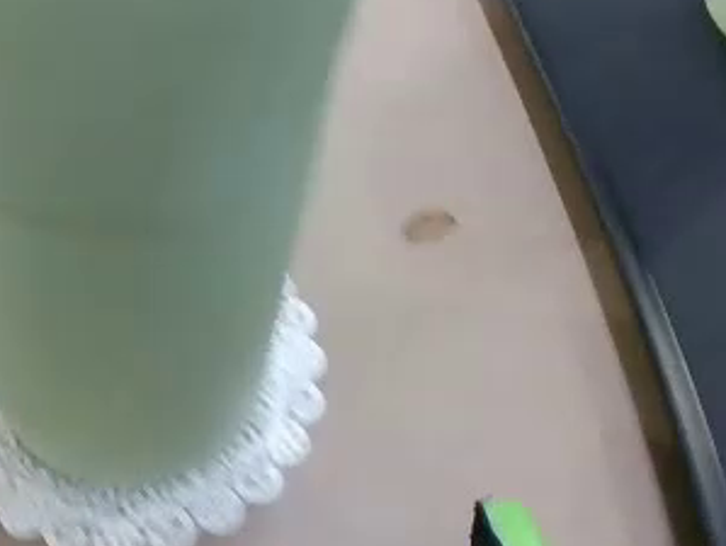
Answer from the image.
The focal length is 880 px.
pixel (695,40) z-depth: 12.1 in
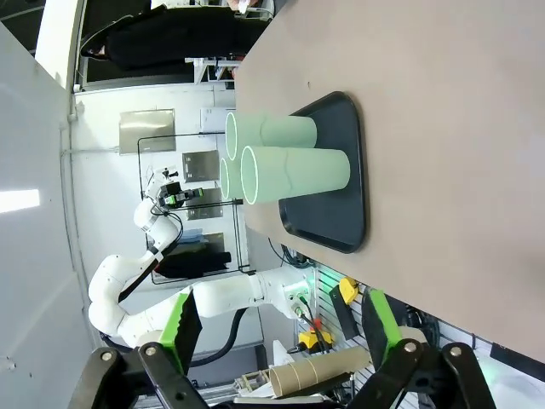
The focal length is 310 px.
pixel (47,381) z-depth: 79.7 in
